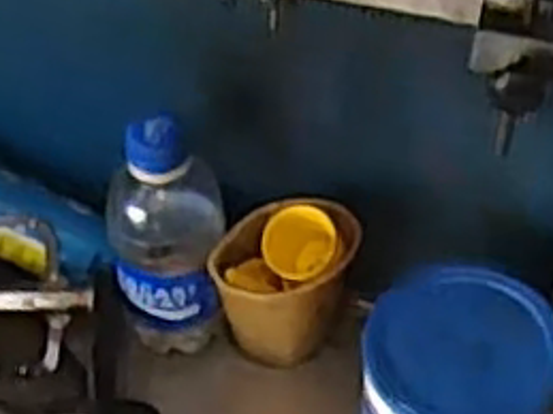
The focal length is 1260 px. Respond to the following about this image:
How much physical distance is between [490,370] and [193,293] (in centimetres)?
17.4

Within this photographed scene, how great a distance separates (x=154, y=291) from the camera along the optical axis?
69.7cm

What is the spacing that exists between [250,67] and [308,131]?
0.049 metres

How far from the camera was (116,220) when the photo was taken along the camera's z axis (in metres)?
0.679

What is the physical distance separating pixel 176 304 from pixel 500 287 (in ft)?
0.588

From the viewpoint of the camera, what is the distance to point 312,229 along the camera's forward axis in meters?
0.685

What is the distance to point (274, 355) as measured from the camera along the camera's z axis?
726 millimetres

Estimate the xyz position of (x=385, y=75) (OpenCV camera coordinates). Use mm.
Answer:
(56, -68, 648)

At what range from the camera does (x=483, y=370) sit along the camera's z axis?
633 millimetres

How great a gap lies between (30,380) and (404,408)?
8.88 inches

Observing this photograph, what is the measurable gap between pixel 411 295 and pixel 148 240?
142 millimetres

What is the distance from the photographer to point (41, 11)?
27.21 inches

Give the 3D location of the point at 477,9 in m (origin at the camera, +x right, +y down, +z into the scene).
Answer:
(0.091, -0.090, 0.566)

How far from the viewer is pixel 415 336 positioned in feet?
2.126

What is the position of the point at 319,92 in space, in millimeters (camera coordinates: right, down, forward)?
(23, -61, 672)

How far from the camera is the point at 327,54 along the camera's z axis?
2.129ft

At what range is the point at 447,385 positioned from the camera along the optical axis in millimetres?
629

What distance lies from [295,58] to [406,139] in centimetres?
7.4
